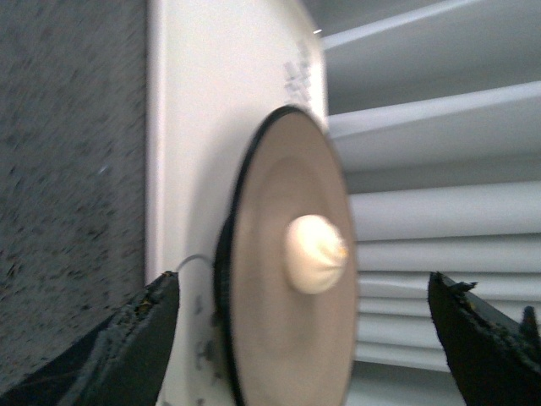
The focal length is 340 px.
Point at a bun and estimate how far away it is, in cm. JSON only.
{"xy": [315, 254], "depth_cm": 23.4}
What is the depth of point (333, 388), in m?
0.26
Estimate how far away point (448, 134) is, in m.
0.38
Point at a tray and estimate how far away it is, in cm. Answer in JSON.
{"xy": [210, 126], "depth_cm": 22.1}
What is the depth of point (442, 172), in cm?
41.2
